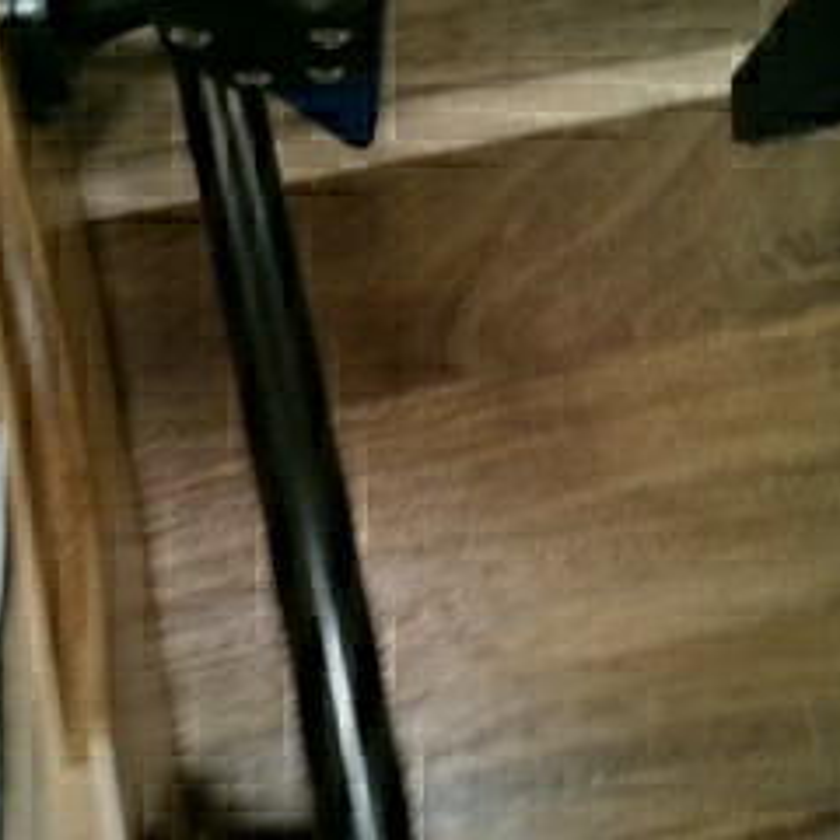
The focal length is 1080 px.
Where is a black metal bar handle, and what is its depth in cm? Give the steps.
Position in the image: (267, 309)
Edge pixels: (254, 456), (333, 441)
Apparent size = √((333 − 254)² + (456 − 441)²) = 80 px
True size ≈ 1.9 cm
Depth = focal length × true size ÷ apparent size = 1080 × 1.9 ÷ 80 = 25.6 cm
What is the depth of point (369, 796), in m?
0.241
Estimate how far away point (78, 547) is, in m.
0.236
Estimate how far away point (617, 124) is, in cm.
34.6
